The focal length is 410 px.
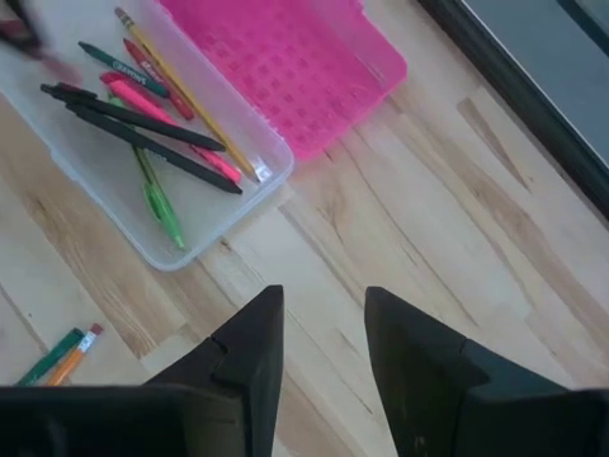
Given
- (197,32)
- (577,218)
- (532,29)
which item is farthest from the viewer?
(532,29)

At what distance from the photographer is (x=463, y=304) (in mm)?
354

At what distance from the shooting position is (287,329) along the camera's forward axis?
32.1 cm

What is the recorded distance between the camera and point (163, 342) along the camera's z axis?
30.0cm

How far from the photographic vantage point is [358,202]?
1.167 ft

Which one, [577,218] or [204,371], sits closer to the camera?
[204,371]

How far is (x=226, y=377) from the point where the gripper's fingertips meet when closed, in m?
0.05

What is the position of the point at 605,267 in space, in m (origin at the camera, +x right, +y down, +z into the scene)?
(0.278, 0.036, 0.389)

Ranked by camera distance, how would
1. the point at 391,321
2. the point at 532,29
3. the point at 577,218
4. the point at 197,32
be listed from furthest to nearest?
the point at 532,29 → the point at 577,218 → the point at 197,32 → the point at 391,321

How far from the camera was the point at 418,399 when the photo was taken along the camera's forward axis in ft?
0.25

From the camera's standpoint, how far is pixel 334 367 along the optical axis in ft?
1.05

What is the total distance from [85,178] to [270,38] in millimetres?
200

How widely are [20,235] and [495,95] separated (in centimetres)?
43.3

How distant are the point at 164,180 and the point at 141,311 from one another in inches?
4.03

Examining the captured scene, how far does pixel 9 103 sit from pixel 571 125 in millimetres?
491

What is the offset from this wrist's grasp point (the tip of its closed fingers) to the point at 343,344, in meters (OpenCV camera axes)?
(0.024, 0.072, 0.217)

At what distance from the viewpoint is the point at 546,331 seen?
363 millimetres

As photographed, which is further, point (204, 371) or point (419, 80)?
point (419, 80)

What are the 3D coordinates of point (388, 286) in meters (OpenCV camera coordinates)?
(0.069, 0.048, 0.345)

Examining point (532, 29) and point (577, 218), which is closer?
point (577, 218)

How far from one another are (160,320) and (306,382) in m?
0.12

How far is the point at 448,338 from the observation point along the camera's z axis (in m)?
0.08

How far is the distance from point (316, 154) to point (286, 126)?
3.5cm

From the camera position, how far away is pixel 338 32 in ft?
1.25

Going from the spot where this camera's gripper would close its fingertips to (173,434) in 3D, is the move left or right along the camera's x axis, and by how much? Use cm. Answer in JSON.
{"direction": "left", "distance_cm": 1.7}

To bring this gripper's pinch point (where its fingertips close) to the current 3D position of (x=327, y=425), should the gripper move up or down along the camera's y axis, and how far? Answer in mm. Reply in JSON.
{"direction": "down", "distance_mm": 130}

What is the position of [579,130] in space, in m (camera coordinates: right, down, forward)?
(0.259, -0.093, 0.398)
